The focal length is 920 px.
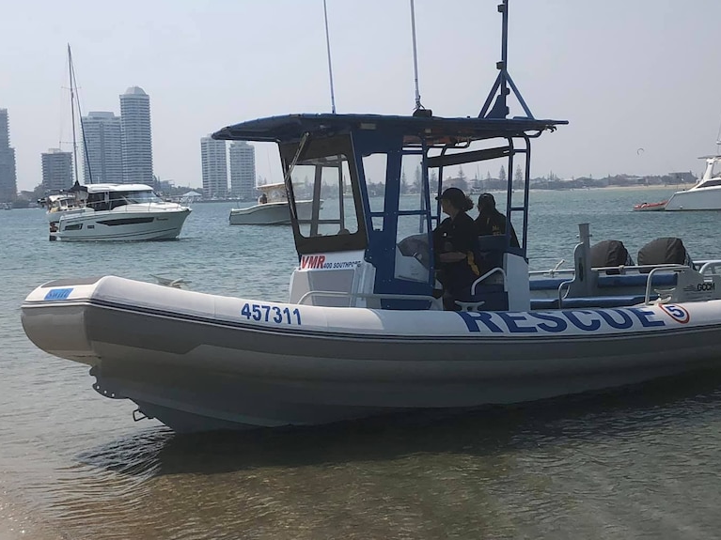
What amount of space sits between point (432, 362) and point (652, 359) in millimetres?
2351

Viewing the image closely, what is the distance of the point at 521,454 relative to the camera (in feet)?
22.4

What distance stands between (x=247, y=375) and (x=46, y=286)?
156 cm

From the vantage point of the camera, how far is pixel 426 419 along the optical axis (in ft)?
24.8

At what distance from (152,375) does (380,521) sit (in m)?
2.07

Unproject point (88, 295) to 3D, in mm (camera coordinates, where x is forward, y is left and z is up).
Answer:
(6167, 1832, -171)

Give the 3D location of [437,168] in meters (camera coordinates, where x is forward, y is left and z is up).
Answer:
(8.20, -0.69, 0.91)

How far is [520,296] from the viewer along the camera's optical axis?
8.08 metres

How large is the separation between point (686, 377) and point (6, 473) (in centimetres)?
613

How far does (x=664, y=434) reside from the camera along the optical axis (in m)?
7.25

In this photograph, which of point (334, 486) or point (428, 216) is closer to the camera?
point (334, 486)

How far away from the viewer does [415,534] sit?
535cm

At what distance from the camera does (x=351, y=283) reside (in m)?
7.37

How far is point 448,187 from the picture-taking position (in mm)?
8168

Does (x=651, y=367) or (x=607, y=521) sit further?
(x=651, y=367)

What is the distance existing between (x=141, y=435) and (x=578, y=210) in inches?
2809

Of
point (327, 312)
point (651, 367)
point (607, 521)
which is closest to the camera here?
point (607, 521)

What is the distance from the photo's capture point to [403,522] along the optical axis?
18.2 feet

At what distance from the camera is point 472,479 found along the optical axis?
20.7 feet

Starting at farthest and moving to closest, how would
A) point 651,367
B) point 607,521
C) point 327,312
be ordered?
point 651,367 > point 327,312 > point 607,521

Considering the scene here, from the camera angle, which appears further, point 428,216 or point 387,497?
point 428,216

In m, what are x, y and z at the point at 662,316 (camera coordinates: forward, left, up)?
(8.18, -2.69, -0.41)

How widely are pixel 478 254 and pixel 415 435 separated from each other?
1657mm
